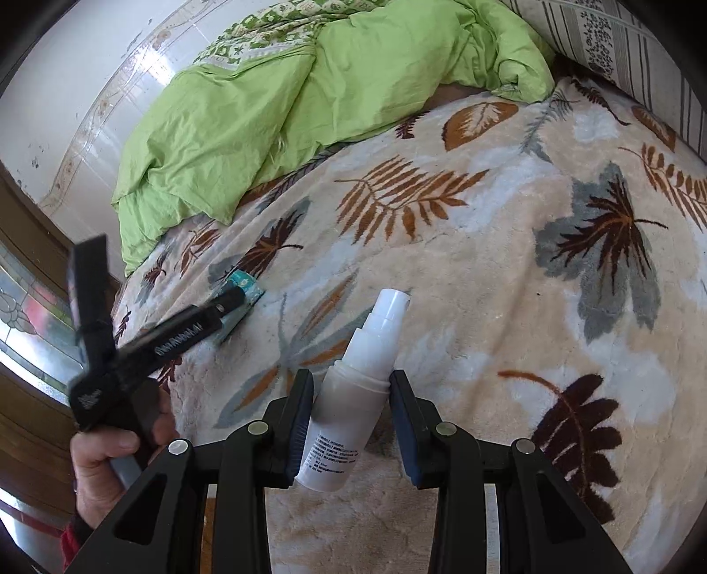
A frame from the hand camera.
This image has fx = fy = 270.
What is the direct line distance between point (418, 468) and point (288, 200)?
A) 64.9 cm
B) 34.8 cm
B
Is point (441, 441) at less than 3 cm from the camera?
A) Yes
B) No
B
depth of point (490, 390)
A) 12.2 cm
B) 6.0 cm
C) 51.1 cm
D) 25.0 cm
A
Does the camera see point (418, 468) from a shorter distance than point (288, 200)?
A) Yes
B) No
A
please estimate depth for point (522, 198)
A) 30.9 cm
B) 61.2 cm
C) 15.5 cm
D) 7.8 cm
C
